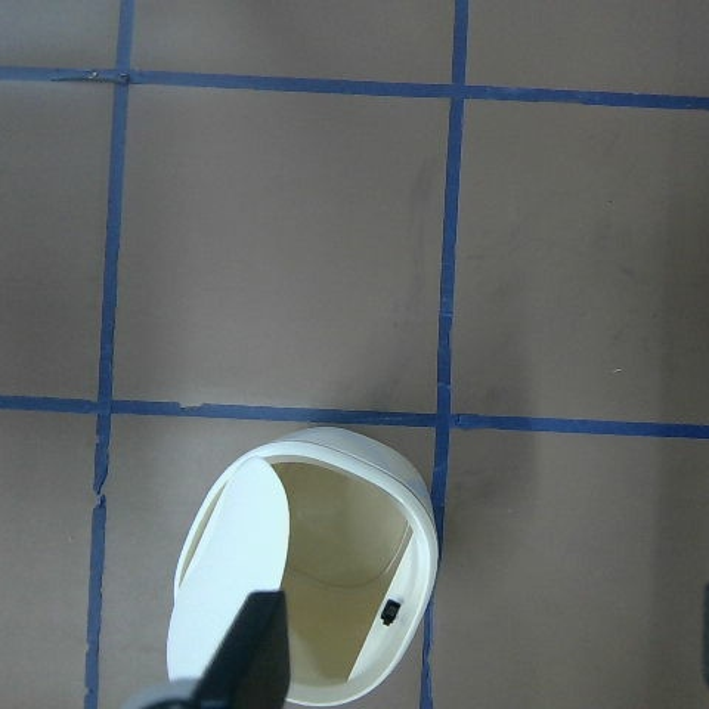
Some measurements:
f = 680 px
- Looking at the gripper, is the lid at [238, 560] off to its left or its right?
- Looks like left.
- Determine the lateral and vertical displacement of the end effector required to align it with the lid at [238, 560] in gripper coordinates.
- You'd move 11.8 centimetres left and 6.7 centimetres down.
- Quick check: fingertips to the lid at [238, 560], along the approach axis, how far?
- Around 19.1 centimetres to go.
